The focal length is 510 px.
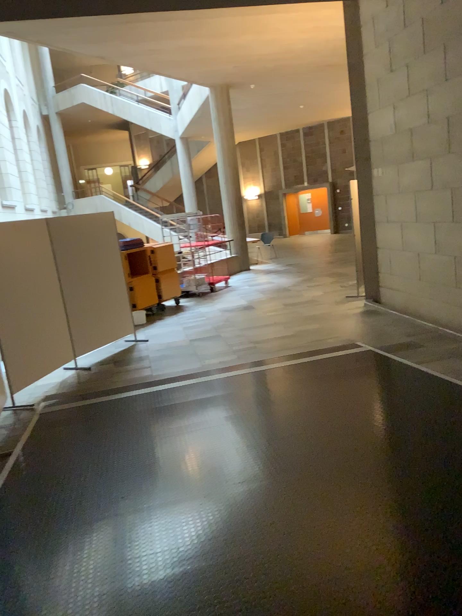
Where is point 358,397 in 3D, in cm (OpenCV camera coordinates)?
(104, 74, 418)

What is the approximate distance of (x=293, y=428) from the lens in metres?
3.68

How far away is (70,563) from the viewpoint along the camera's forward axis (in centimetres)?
244

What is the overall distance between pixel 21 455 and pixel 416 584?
3.19 m

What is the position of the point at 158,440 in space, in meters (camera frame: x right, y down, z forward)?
(-0.55, 1.00, 3.81)

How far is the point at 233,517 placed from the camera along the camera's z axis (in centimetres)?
263

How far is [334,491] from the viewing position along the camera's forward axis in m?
2.75

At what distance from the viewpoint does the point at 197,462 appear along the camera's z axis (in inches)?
131

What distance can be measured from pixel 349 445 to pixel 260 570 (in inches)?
50.7

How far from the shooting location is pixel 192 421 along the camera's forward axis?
4.11 meters

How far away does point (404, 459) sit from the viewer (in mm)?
2992

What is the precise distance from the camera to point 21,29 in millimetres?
3273

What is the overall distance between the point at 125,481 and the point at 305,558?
1406 mm

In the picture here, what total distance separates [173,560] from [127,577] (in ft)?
0.69

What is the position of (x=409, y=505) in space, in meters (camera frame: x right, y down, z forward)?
(0.88, 0.99, 2.54)

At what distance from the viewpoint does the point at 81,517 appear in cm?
285
